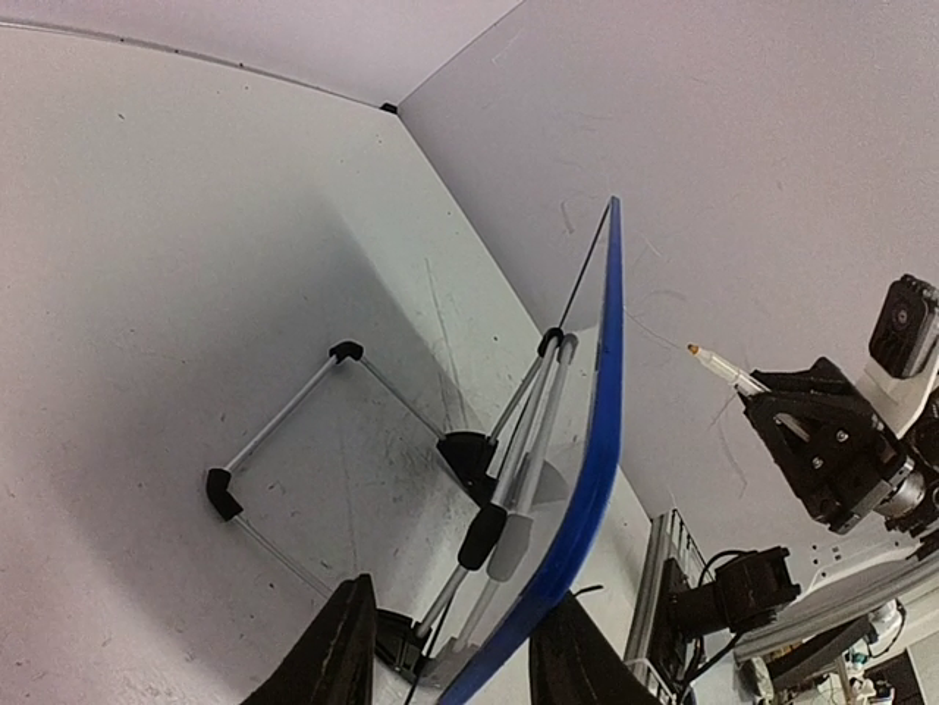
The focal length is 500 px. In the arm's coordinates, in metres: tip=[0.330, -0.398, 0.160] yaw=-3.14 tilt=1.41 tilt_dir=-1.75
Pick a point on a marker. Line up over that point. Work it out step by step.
Marker: at (712, 360)
Going straight down, the gripper lands at: (186, 658)
Gap right in the picture ≈ 0.123 m
Gap up in the picture ≈ 0.132 m
Picture right, in the arm's axes = (cos(yaw), sin(yaw)) = (cos(-3.14), sin(-3.14)) = (-1.000, -0.002)
Picture up, in the arm's axes = (-sin(yaw), cos(yaw)) = (0.002, -1.000)
Move = gap right * picture right + gap up * picture up = 0.123 * (-1.000, -0.002) + 0.132 * (0.002, -1.000) = (-0.123, -0.132) m
New position = tip + move = (0.330, -0.398) + (-0.123, -0.132) = (0.207, -0.530) m
Length of the move = sqrt((-0.123)^2 + (-0.132)^2) = 0.180 m
Lined up before the move (within 0.02 m)? 0.180 >= 0.02, so no
